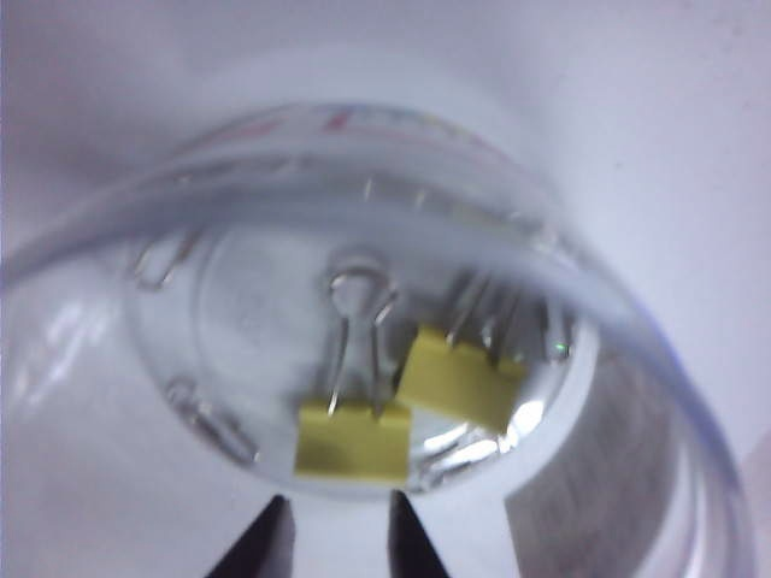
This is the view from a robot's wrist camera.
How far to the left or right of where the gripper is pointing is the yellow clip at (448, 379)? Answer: 20 mm to the right
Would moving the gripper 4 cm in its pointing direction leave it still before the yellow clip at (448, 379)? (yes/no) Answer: No
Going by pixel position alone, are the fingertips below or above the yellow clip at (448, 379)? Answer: Below
